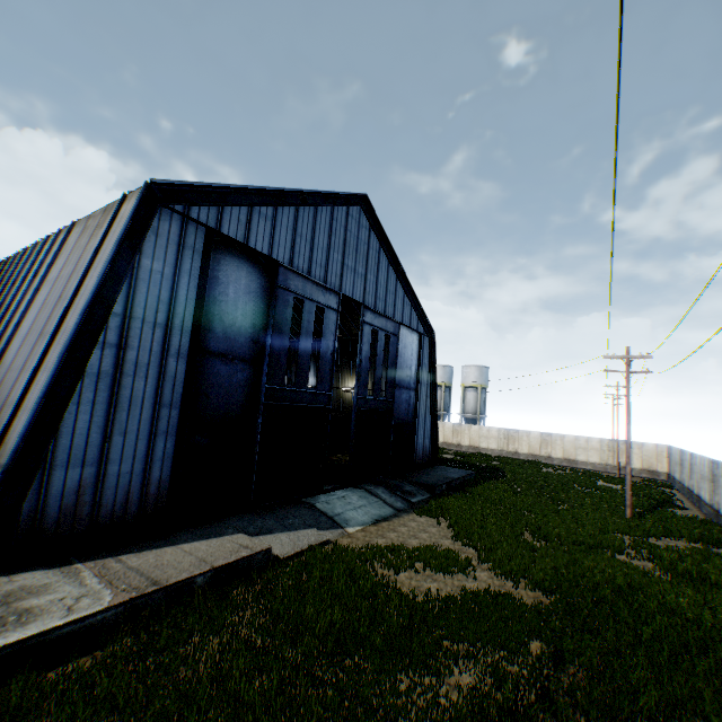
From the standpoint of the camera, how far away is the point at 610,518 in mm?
19688

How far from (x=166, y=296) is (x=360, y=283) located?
38.5ft

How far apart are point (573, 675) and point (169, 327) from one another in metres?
13.8

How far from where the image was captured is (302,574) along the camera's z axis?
34.6ft

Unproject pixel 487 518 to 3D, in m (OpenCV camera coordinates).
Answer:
(6.25, 7.74, 17.77)

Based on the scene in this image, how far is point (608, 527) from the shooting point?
57.6 ft

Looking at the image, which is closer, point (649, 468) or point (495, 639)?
point (495, 639)

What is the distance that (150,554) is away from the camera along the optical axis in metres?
10.1

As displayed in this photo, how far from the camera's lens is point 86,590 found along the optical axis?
8094 mm

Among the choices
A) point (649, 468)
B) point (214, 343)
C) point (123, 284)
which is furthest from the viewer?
point (649, 468)

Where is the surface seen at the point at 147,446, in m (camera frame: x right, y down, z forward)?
(-6.81, 2.72, 11.51)

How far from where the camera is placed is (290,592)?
9234mm

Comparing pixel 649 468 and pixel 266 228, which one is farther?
pixel 649 468

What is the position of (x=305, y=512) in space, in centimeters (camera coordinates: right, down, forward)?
(-237, 644, 1532)

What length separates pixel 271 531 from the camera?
13.1 m

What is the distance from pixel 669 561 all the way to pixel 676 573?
1.11 meters

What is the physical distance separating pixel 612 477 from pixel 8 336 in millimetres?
46629

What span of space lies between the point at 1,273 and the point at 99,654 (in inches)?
817

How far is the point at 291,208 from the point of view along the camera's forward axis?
55.0 feet

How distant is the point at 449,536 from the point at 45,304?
1774 cm

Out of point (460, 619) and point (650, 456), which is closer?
point (460, 619)

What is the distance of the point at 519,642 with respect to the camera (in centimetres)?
841

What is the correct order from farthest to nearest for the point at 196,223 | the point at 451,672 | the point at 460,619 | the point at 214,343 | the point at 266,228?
the point at 266,228, the point at 214,343, the point at 196,223, the point at 460,619, the point at 451,672
